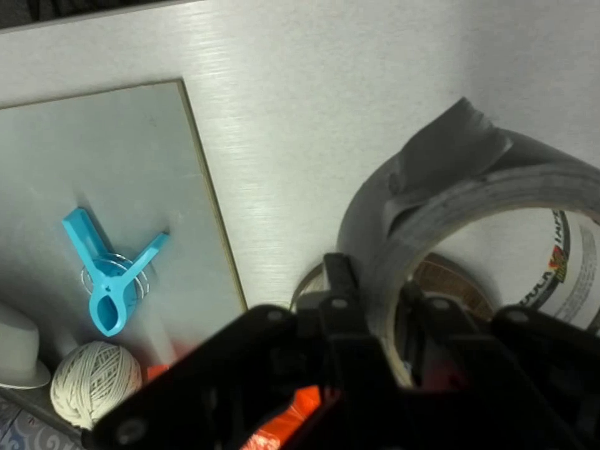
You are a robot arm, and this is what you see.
Estimate depth: the gray board at (x=62, y=169). In cm, please. Roughly is fine. Write numbers in words.

Thirty-five centimetres.

Camera distance of the surface at (x=260, y=342)? In cm, please. Roughly is fine. Write numbers in words.

Eleven centimetres.

I'm checking: the blue clip at (x=112, y=284) further than 20 centimetres from the camera? True or false?

True.

Is the surface at (x=363, y=234) out past 6.4 centimetres from the camera? True or false?

True.

